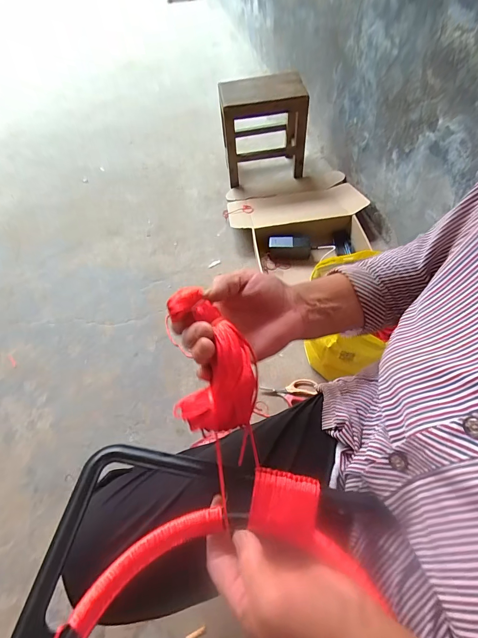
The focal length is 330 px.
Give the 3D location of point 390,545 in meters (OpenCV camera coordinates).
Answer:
(0.131, 0.194, 0.283)

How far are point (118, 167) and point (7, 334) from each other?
0.750 meters

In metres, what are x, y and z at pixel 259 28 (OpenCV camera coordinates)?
(0.091, -1.279, 1.447)

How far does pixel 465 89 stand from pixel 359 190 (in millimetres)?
414

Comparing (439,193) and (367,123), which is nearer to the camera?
(439,193)

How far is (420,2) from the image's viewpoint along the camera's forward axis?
0.715 meters

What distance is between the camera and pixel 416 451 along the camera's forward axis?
0.842ft

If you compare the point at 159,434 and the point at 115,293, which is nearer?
the point at 159,434

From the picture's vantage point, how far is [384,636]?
213mm

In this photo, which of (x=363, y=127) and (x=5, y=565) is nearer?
(x=5, y=565)

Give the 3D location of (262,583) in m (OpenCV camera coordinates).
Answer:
(0.016, 0.179, 0.223)

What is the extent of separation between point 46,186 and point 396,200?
1302 millimetres

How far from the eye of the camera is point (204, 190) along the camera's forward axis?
1.180 meters

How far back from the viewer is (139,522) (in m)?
0.327

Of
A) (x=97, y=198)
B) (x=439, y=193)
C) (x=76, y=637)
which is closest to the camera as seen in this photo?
(x=76, y=637)

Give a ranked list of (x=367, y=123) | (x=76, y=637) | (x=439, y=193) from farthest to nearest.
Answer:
(x=367, y=123), (x=439, y=193), (x=76, y=637)

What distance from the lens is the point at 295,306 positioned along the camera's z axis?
35.1cm

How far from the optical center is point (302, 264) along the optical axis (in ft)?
3.348

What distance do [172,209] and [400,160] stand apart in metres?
0.733

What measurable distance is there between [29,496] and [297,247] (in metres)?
0.921

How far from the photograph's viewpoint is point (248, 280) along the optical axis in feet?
1.126

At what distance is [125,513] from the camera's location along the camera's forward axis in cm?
33.9

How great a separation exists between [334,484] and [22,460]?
29.72 inches
